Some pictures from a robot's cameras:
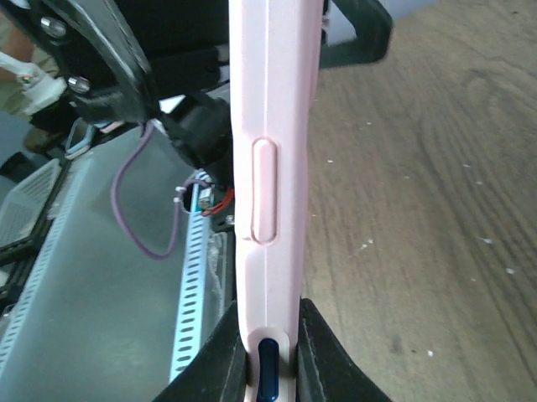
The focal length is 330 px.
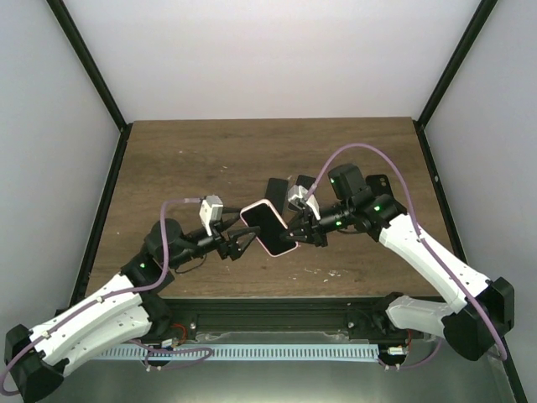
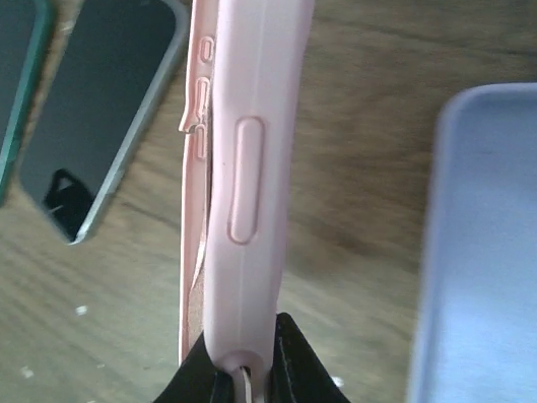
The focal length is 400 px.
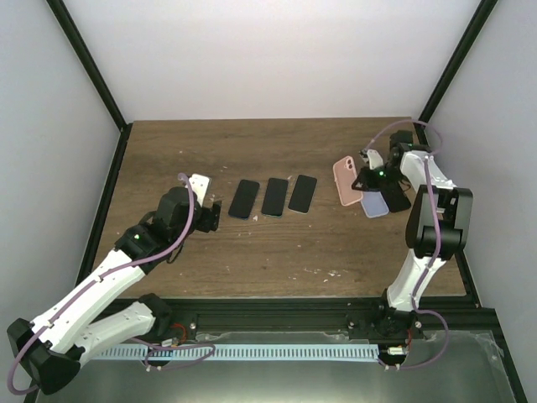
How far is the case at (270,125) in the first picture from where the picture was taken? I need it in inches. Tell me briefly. About 2.1 in from the camera.
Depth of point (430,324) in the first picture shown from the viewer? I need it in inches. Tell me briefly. About 11.5 in.
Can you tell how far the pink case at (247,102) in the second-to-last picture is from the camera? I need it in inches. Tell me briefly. 2.1 in or so.
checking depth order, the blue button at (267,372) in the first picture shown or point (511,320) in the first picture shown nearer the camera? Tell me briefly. The blue button at (267,372) in the first picture shown is closer.
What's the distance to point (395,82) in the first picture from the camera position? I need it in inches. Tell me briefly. Somewhere near 19.2 in.
